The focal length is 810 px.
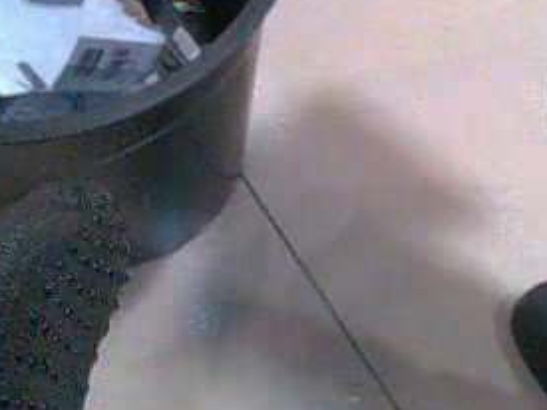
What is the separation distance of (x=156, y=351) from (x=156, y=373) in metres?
0.014

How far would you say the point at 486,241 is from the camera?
59.0cm

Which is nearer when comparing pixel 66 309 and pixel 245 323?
pixel 66 309

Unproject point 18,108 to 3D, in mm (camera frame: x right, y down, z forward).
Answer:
(-152, -58, 484)

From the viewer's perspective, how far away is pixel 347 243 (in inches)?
23.23

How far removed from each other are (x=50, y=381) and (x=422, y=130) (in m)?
0.558

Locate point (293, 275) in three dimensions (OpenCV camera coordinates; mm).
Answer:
(14, 50, 581)

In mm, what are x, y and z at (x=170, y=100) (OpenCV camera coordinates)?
(-45, -45, 349)

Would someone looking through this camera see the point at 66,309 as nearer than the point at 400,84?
Yes

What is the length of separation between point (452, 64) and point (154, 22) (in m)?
0.261

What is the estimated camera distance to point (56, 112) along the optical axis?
1.612 feet

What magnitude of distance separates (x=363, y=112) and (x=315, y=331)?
0.172 m

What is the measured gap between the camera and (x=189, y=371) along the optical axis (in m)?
0.557

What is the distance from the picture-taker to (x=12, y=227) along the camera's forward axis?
0.266ft

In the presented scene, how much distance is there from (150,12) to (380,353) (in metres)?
0.277

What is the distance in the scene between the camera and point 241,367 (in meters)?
0.559

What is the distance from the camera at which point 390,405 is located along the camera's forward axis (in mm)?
554

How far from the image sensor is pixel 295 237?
1.936 feet

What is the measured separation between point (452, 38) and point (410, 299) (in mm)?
215

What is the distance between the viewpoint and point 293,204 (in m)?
0.597
